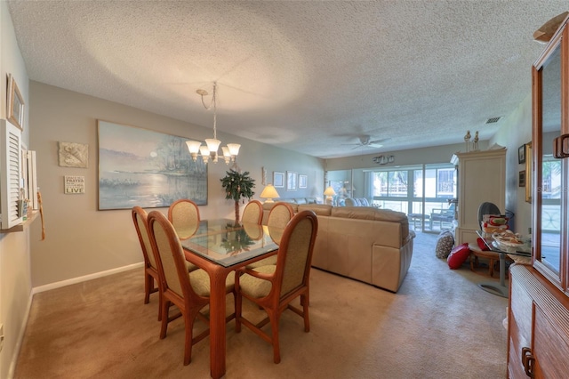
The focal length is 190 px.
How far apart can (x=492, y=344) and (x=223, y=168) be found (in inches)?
168

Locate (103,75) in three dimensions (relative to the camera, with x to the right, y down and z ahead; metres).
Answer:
(-1.97, -1.24, 2.10)

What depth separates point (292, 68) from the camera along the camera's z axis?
77.3 inches

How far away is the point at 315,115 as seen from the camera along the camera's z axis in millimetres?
3221

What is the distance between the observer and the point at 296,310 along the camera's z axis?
1.72 m

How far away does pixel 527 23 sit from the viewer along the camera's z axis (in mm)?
1413

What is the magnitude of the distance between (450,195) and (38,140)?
8393mm

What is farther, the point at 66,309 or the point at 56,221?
the point at 56,221

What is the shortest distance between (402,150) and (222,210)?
17.8 ft

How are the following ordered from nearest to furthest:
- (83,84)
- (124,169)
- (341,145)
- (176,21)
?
(176,21) → (83,84) → (124,169) → (341,145)

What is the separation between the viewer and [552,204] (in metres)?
0.82

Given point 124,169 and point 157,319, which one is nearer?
point 157,319

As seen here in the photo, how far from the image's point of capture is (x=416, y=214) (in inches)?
234

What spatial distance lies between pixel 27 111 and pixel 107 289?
2.16m

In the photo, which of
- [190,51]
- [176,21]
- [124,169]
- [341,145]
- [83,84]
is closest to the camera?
[176,21]

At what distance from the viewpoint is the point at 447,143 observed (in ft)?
16.7

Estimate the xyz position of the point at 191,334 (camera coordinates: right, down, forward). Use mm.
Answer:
(-633, 990, 1314)

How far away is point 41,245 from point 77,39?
2312 millimetres

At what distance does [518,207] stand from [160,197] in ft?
17.9

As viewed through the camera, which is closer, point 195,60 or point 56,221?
point 195,60

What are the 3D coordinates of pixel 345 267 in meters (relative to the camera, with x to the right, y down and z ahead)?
(0.83, 1.06, 2.62)

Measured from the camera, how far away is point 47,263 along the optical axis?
2291 millimetres

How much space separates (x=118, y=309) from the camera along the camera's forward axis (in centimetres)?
193
